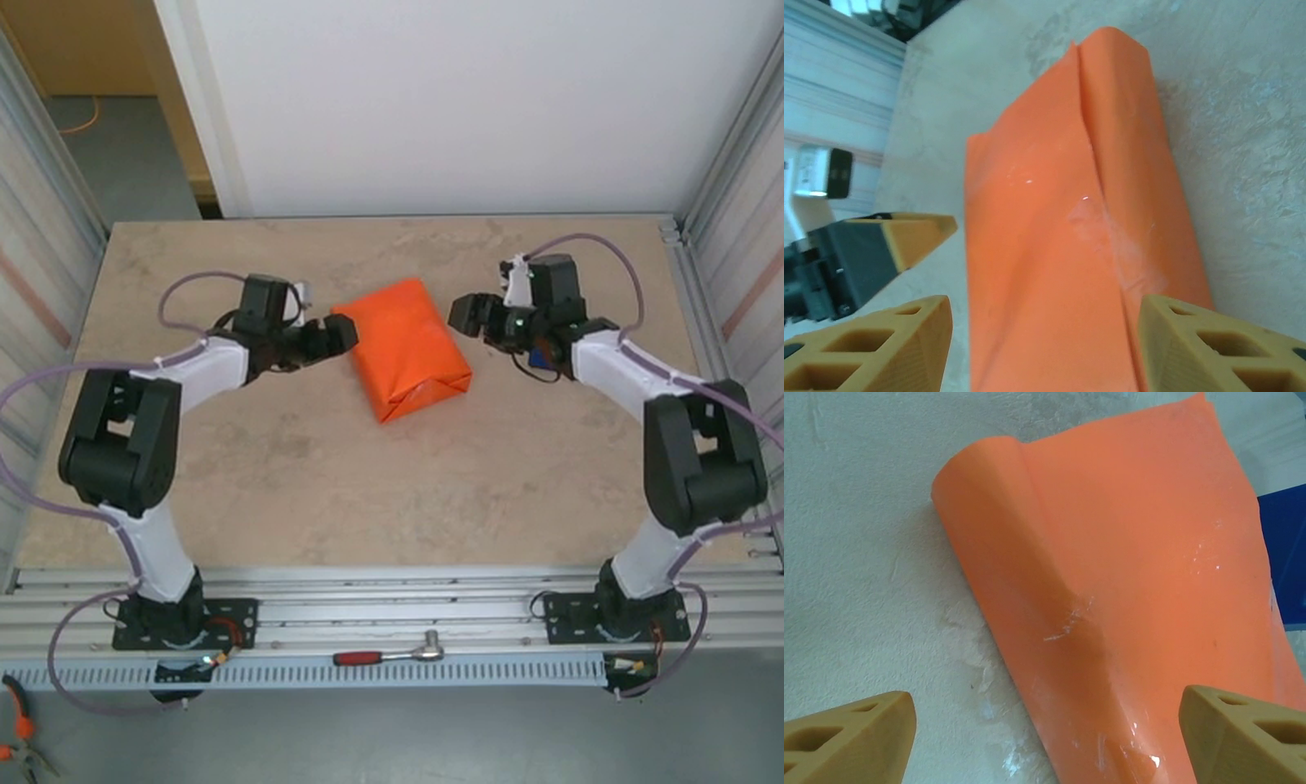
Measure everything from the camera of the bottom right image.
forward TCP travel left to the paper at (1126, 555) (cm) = 4.9
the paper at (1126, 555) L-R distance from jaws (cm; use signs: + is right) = 3.2
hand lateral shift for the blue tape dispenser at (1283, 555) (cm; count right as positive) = 25.2
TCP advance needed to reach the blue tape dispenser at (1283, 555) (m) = 0.244
